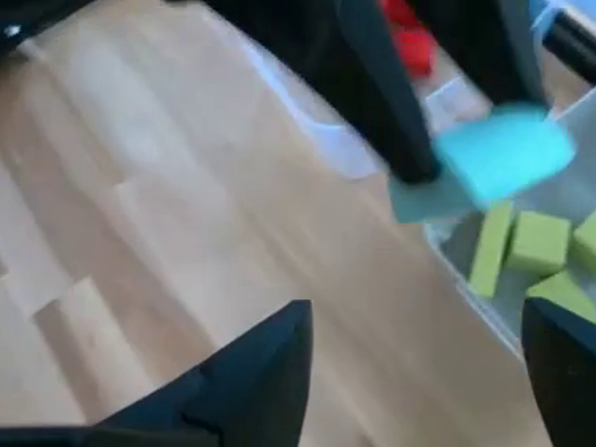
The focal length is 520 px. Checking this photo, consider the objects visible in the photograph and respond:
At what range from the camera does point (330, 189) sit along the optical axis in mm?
364

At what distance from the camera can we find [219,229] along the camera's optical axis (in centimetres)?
37.0

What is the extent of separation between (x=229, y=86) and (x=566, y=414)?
376 millimetres

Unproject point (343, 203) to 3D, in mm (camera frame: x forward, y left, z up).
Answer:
(358, -32, 14)

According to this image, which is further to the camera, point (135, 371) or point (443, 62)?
point (443, 62)

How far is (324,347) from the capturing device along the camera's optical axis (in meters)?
0.323

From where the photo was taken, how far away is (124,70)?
1.447ft

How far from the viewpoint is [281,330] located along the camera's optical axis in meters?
0.090

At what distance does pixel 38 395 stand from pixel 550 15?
1.380ft

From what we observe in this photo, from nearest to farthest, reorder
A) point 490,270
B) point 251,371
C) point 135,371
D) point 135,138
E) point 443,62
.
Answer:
point 251,371 < point 490,270 < point 135,371 < point 443,62 < point 135,138

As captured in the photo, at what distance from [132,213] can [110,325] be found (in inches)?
3.18

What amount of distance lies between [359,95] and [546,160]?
0.136ft

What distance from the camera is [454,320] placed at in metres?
0.312

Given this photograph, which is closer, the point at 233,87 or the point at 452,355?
the point at 452,355

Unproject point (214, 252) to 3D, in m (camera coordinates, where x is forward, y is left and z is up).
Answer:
(0.364, 0.055, -0.020)

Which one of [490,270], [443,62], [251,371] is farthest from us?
[443,62]

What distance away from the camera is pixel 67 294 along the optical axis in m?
0.374

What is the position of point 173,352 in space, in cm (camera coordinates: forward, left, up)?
(34.3, 7.8, -8.3)

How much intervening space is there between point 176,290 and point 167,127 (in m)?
0.131

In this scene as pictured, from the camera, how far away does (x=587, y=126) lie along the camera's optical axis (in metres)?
0.327

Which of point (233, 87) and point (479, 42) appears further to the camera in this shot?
point (233, 87)

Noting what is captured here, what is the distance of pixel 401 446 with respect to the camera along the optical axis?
0.958 feet

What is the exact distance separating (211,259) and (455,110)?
0.665 feet
